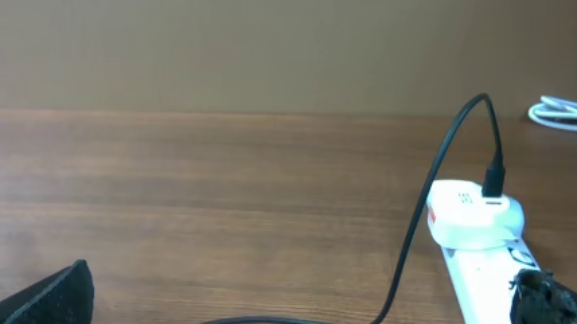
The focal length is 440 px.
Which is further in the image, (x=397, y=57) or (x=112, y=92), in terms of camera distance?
(x=112, y=92)

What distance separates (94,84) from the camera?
64.2 cm

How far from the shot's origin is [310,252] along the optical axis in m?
0.386

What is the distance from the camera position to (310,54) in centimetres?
60.3

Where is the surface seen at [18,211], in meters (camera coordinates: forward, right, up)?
(0.439, -0.265, -0.048)

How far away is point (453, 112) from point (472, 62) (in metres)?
0.079

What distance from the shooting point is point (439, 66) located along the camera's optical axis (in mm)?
602

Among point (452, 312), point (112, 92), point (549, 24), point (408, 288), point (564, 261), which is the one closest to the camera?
point (452, 312)

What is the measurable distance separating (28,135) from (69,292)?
0.587m

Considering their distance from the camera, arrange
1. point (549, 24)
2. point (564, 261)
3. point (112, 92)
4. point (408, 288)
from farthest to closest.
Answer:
1. point (112, 92)
2. point (549, 24)
3. point (564, 261)
4. point (408, 288)

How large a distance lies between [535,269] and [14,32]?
27.15 inches

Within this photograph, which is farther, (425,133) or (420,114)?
(420,114)

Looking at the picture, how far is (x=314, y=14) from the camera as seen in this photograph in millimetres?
574

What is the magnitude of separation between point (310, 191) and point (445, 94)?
0.289 m

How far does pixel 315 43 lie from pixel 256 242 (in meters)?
0.315

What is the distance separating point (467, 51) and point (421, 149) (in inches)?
6.56

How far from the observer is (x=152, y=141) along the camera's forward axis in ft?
1.861

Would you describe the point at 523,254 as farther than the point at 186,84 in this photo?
No

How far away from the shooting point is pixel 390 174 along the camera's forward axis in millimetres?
498

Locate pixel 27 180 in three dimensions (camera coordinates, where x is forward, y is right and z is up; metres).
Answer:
(0.489, -0.286, -0.020)

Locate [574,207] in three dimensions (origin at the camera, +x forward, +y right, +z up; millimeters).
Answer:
(440, 295, -47)

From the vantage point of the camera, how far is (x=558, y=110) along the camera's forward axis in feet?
2.009

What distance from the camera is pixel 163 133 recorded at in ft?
1.925
